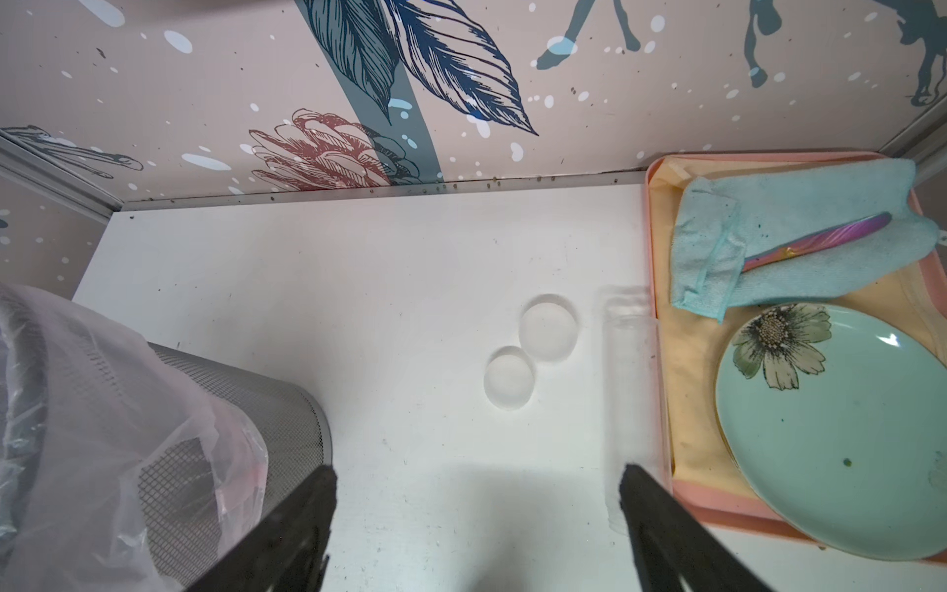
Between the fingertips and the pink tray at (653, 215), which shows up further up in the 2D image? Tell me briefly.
In the 2D image, the pink tray at (653, 215) appears further up.

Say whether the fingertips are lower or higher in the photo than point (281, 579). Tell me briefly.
The fingertips are higher in the photo.

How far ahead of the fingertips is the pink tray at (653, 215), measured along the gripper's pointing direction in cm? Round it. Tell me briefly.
Still 34 cm.

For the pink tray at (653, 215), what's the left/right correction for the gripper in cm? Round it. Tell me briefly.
Maybe 21 cm right.

